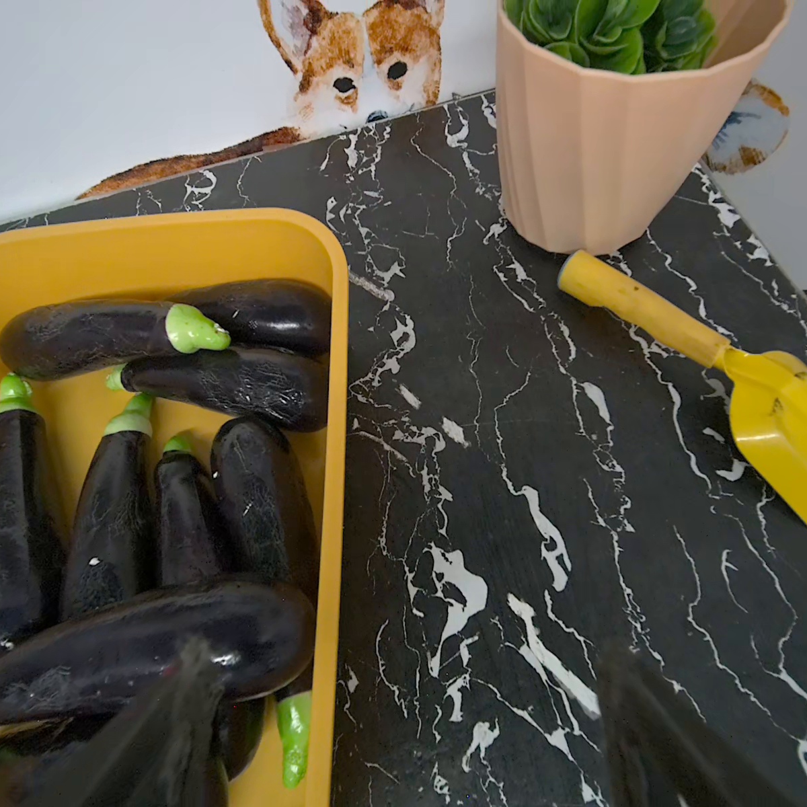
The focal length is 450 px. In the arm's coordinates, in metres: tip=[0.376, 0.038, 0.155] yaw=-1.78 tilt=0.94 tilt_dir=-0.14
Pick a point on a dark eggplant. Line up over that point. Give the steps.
Dark eggplant: pixel (11, 581)
Where the gripper would land: (437, 661)
Error right in the image ≈ -0.202 m
Error up in the image ≈ 0.031 m
Image right, in the arm's axes = (cos(yaw), sin(yaw)) = (cos(-1.78), sin(-1.78)) = (-0.208, -0.978)
Image up, in the arm's axes = (-sin(yaw), cos(yaw)) = (0.978, -0.208)
Move = error right × image right + error up × image up = -0.202 × (-0.208, -0.978) + 0.031 × (0.978, -0.208) = (0.072, 0.191) m
Target = tip + move = (0.376, 0.038) + (0.072, 0.191) = (0.448, 0.229) m
Length of the move = √(0.072² + 0.191²) = 0.204 m
Lined up before moving (within 0.02 m)? 0.204 ≥ 0.02, so no
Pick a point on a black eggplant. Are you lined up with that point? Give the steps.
Black eggplant: pixel (109, 550)
Where the gripper would land: (437, 661)
Error right in the image ≈ -0.154 m
Error up in the image ≈ 0.043 m
Image right, in the arm's axes = (cos(yaw), sin(yaw)) = (cos(-1.78), sin(-1.78)) = (-0.208, -0.978)
Image up, in the arm's axes = (-sin(yaw), cos(yaw)) = (0.978, -0.208)
Move = error right × image right + error up × image up = -0.154 × (-0.208, -0.978) + 0.043 × (0.978, -0.208) = (0.074, 0.142) m
Target = tip + move = (0.376, 0.038) + (0.074, 0.142) = (0.450, 0.180) m
Length of the move = √(0.074² + 0.142²) = 0.160 m
Lined up (within 0.02 m)? 0.160 ≥ 0.02, so no
